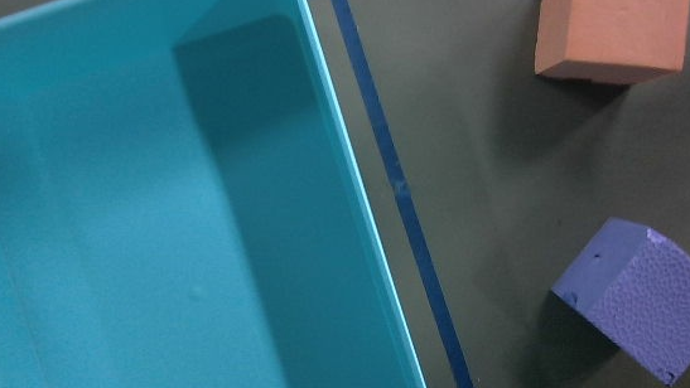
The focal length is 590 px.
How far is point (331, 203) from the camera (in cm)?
37.1
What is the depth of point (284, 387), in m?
0.374
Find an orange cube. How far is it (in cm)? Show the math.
Position in the image: (616, 5)
Endpoints: (541, 8), (687, 23)
Apparent size = sqrt((687 - 541)^2 + (23 - 8)^2) = 147 px
Physical size ≈ 8.0 cm
Distance = focal length * physical size / apparent size = 590 * 8.0 / 147 = 32.1 cm
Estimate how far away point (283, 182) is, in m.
0.371
